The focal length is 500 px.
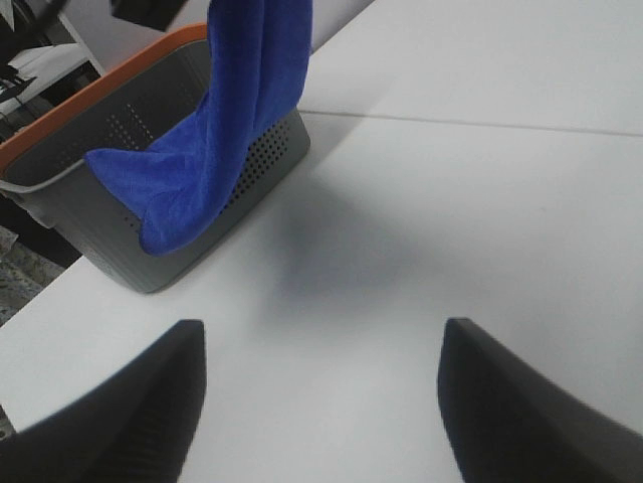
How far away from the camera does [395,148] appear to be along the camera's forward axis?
0.670 metres

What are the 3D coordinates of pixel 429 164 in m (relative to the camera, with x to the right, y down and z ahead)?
(0.132, -0.073, 0.616)

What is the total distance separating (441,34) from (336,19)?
260 mm

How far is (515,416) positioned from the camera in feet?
0.266

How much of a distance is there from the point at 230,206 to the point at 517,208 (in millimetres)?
341

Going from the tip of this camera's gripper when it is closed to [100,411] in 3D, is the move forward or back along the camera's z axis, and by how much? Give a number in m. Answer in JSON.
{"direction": "back", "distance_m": 0.042}

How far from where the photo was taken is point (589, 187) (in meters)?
0.495

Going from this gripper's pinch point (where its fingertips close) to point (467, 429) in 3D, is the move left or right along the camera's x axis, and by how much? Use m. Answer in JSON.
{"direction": "right", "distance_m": 0.029}

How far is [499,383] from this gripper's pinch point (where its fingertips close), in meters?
0.045

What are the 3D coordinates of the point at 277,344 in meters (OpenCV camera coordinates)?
(-0.043, 0.118, 0.493)

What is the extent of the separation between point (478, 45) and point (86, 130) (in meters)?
0.597

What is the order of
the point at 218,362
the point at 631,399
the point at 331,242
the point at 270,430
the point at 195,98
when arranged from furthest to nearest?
the point at 195,98 > the point at 331,242 > the point at 218,362 > the point at 270,430 > the point at 631,399

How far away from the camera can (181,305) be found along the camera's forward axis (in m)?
0.594

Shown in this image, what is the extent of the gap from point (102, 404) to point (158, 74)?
30.25 inches

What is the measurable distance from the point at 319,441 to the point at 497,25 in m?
0.703

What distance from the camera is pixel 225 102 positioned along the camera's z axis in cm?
27.8

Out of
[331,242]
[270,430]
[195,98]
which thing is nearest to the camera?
[270,430]

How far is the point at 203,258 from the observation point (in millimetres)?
649

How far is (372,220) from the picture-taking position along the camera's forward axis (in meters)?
0.579

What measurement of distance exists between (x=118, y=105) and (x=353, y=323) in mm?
497

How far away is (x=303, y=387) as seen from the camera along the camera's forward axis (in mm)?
444

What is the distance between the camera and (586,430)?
73 millimetres

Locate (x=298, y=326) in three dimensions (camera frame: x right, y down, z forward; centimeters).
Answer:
(-2.2, 10.2, 50.0)

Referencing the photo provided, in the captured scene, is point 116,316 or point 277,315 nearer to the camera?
point 277,315

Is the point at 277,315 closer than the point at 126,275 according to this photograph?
Yes

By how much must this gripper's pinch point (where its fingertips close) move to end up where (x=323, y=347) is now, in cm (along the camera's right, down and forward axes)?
(0.1, 8.4, 34.8)
